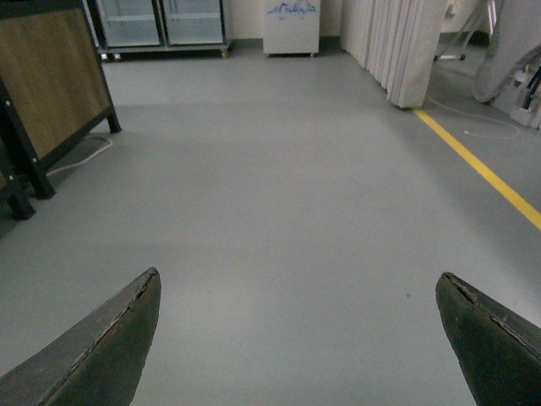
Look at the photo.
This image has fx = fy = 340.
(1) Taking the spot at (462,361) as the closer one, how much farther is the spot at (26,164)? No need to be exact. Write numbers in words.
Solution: one hundred nine centimetres
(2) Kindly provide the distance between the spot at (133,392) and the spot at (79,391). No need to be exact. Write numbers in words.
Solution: two centimetres
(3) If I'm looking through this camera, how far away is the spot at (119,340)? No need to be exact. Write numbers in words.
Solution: eight centimetres
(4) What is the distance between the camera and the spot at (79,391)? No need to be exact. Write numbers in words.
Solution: six centimetres
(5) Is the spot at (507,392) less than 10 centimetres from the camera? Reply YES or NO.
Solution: YES
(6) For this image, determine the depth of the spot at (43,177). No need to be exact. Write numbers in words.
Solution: one hundred twenty-three centimetres
